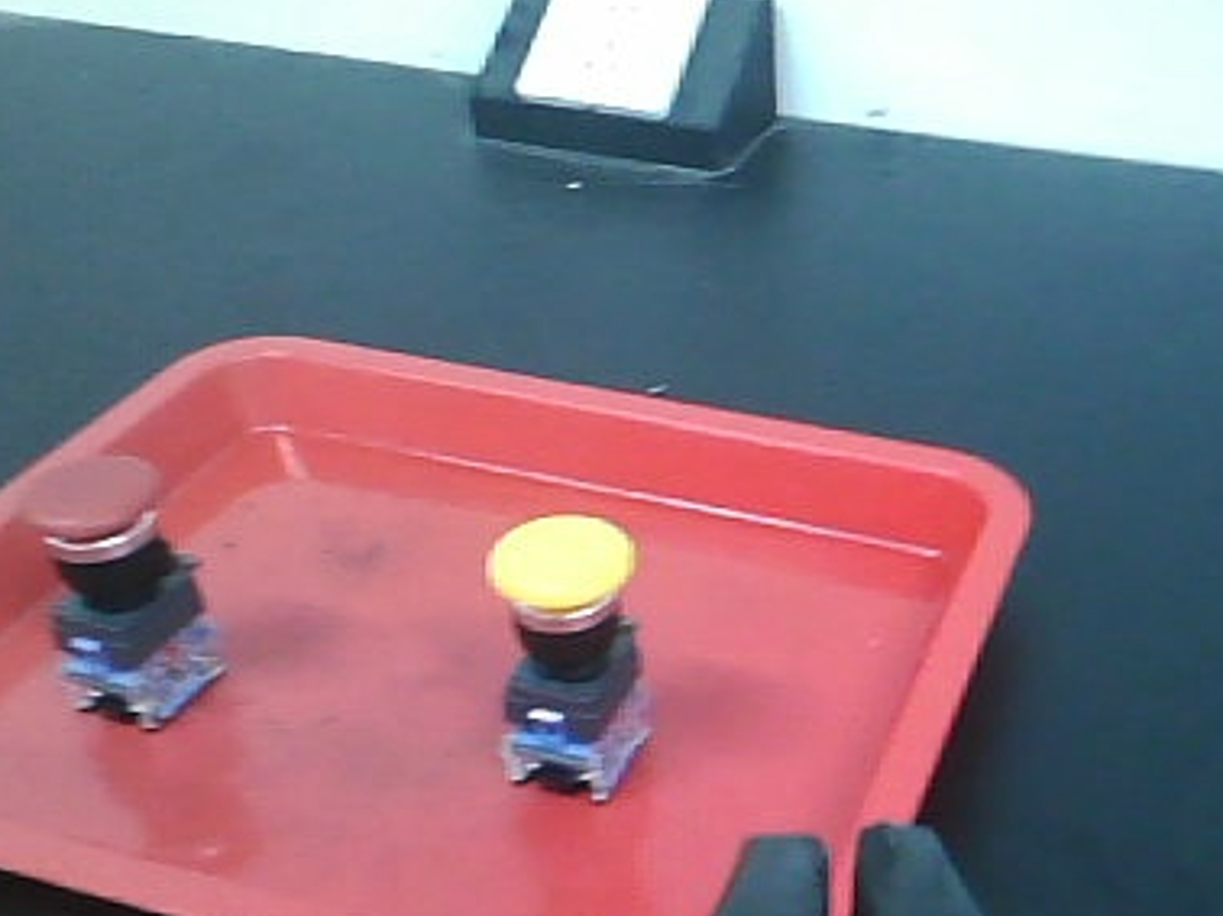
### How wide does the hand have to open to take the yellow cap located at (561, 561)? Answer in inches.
1.5 inches

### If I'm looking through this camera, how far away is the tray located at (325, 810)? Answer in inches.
18.0 inches

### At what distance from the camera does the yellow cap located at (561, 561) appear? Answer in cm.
43.0 centimetres

